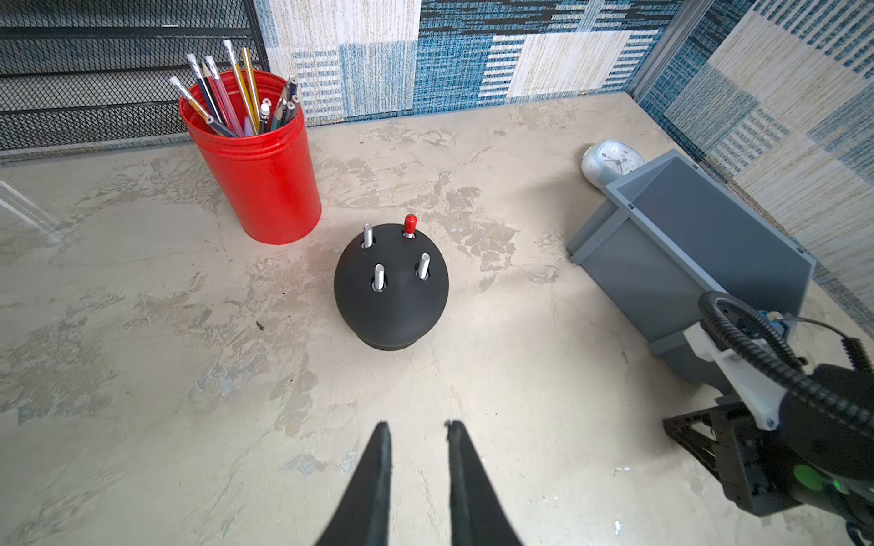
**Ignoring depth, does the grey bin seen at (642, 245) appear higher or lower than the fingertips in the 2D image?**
In the 2D image, the grey bin seen at (642, 245) appears higher than the fingertips.

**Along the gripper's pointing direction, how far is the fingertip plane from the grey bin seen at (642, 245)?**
261 millimetres along the approach axis.

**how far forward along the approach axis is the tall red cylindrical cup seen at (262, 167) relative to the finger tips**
243 millimetres in the pointing direction.

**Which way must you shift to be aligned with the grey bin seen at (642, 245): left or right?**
Easy: right.

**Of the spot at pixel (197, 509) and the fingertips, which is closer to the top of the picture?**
The fingertips are nearer the top of the picture than the spot at pixel (197, 509).

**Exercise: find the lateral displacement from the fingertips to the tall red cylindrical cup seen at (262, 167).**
That's 155 millimetres left.

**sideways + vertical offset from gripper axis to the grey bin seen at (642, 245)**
Move 253 millimetres right and 52 millimetres down.

